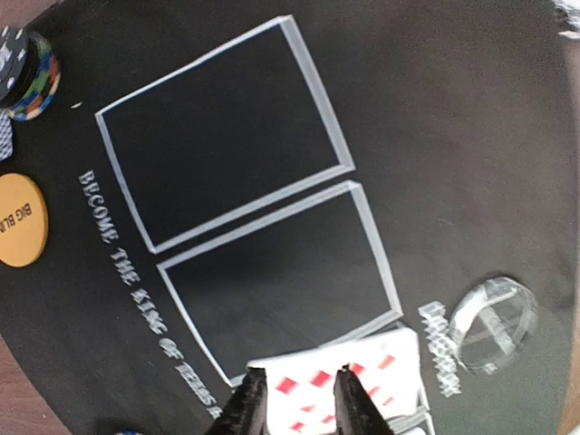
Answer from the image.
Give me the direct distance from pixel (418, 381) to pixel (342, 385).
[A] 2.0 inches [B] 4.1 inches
B

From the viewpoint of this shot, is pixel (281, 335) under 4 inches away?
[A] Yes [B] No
B

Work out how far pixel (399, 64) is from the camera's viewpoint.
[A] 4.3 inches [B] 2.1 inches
A

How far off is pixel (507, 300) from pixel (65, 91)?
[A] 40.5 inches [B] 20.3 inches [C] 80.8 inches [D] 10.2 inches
D

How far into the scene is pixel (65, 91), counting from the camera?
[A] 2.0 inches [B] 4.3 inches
B

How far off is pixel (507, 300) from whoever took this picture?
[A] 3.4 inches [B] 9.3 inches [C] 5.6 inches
C

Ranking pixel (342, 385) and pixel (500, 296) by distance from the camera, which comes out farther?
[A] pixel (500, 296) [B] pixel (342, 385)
A

